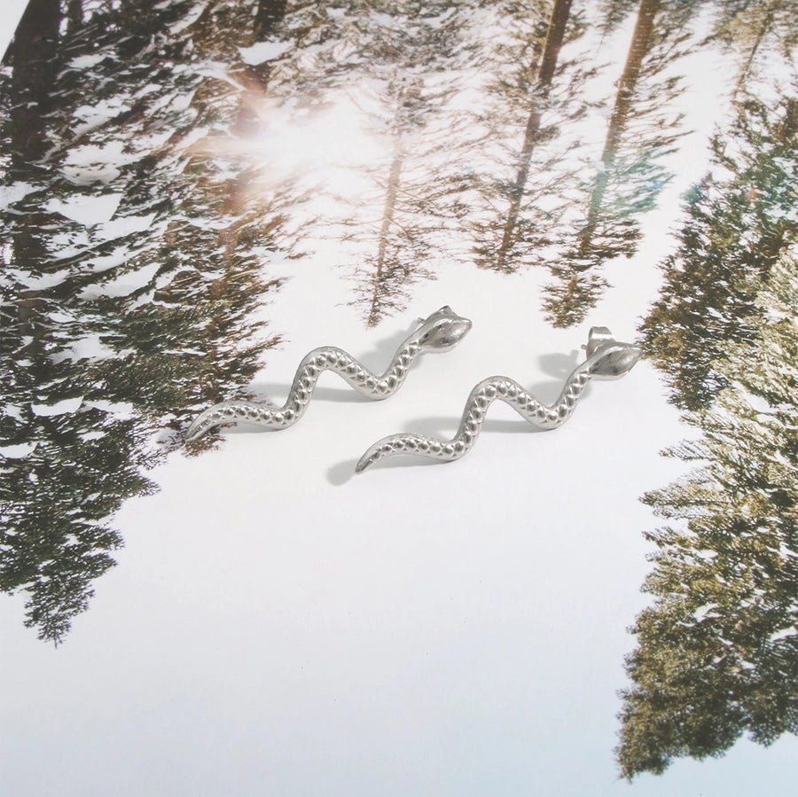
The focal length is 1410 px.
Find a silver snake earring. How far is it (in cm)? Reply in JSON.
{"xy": [348, 369], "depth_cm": 13.8}
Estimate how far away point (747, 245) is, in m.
0.151
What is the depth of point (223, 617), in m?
0.123
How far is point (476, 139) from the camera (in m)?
0.165
